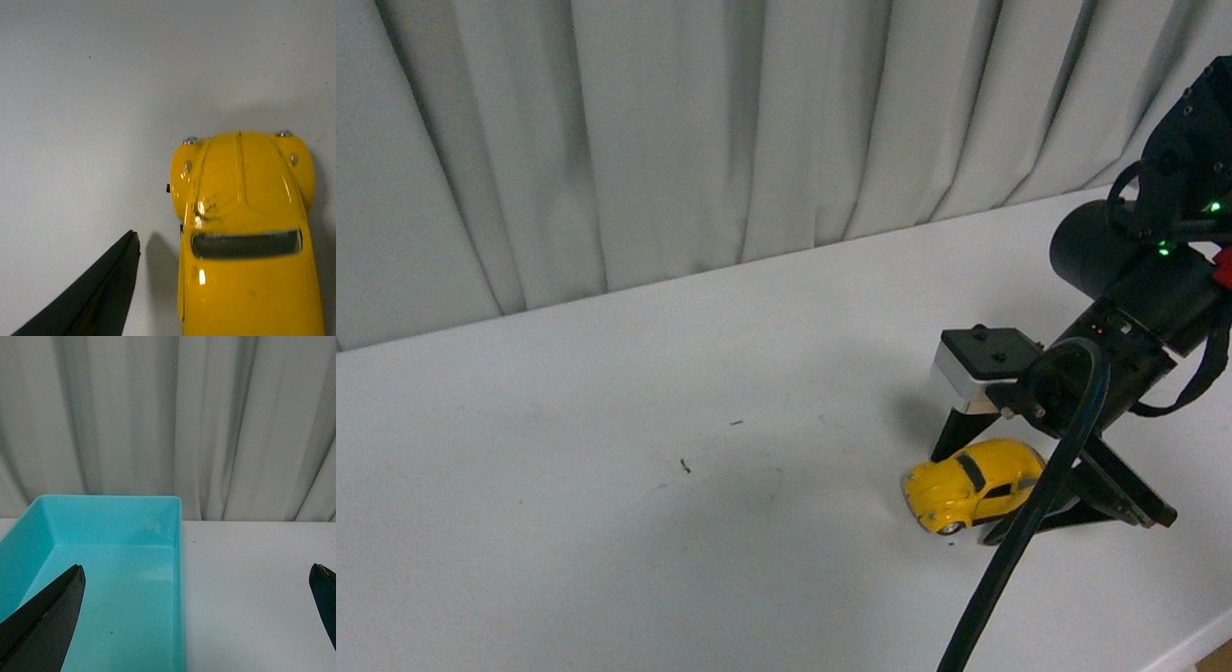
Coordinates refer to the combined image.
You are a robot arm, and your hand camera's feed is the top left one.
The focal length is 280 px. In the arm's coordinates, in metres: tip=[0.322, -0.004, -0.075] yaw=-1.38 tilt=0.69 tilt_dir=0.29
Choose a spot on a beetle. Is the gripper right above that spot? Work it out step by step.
Beetle: pixel (244, 231)
Spot straight below the gripper: (227, 233)
Gap right in the picture ≈ 0.004 m
Gap up in the picture ≈ 0.002 m
Picture right, in the arm's axes = (cos(yaw), sin(yaw)) = (cos(-1.38), sin(-1.38)) = (0.190, -0.982)
Picture up, in the arm's axes = (-sin(yaw), cos(yaw)) = (0.982, 0.190)
Move = gap right × picture right + gap up × picture up = 0.004 × (0.190, -0.982) + 0.002 × (0.982, 0.190) = (0.003, -0.004) m
Target = tip + move = (0.322, -0.004) + (0.003, -0.004) = (0.325, -0.008) m
Length of the move = √(0.003² + (-0.004)²) = 0.005 m
Lined up (within 0.02 m)? 0.005 < 0.02, so yes
